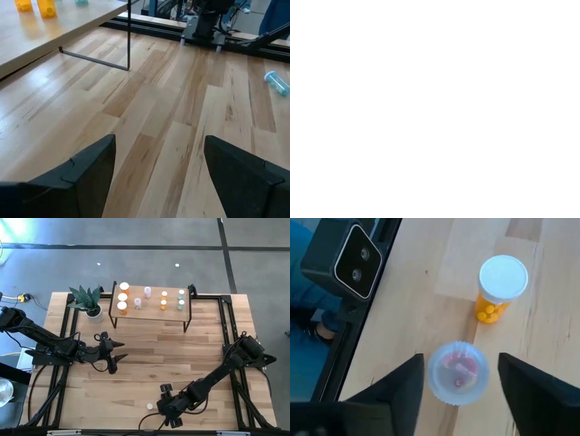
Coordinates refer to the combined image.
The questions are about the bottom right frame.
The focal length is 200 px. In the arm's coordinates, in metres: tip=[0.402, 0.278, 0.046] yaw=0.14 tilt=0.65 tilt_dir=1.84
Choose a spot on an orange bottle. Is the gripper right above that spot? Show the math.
Orange bottle: pixel (496, 293)
Going straight down, the gripper lands at: (464, 360)
Offset right in the image ≈ 0.018 m
Offset up in the image ≈ 0.034 m
Image right, in the arm's axes = (cos(yaw), sin(yaw)) = (cos(0.14), sin(0.14)) = (0.990, 0.140)
Image up, in the arm's axes = (-sin(yaw), cos(yaw)) = (-0.140, 0.990)
Move = offset right × image right + offset up × image up = 0.018 × (0.990, 0.140) + 0.034 × (-0.140, 0.990) = (0.013, 0.036) m
Target = tip + move = (0.402, 0.278) + (0.013, 0.036) = (0.415, 0.314) m
Length of the move = √(0.013² + 0.036²) = 0.038 m
Lined up (within 0.02 m)? 0.038 ≥ 0.02, so no
